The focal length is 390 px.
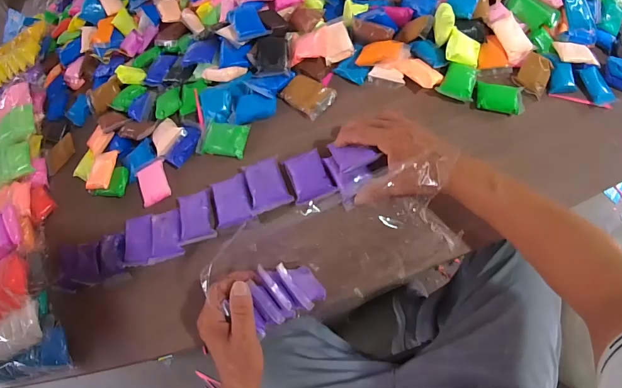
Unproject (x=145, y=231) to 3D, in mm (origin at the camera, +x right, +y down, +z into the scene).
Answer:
(-224, 50, 487)

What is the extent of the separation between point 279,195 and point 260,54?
0.212 meters

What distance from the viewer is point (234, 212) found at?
468mm

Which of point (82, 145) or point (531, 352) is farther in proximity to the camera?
point (82, 145)

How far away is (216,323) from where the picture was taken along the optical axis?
368mm

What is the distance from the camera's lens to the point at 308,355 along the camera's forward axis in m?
0.530

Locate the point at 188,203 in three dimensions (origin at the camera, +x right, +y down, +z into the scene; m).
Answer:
(-0.159, 0.012, 0.484)

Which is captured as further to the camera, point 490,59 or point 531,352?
point 490,59

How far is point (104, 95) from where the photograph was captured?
59.5 centimetres

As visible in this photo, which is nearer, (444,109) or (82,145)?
(444,109)

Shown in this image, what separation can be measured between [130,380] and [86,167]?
2.755 feet

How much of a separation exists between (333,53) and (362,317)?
2.350ft

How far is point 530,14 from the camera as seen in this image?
0.473 metres

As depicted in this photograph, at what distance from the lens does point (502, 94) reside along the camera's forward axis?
469mm

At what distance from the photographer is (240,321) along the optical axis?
361 millimetres

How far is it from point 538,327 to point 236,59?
563mm

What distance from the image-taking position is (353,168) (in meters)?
0.439

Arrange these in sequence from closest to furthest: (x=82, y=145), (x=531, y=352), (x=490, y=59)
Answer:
(x=531, y=352), (x=490, y=59), (x=82, y=145)

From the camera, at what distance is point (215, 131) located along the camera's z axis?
1.696ft

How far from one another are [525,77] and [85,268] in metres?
0.681

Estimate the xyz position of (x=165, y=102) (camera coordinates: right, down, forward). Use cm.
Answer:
(-22.3, -13.6, 54.5)

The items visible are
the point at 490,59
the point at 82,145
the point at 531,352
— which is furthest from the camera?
the point at 82,145

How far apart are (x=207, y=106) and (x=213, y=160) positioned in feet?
0.266
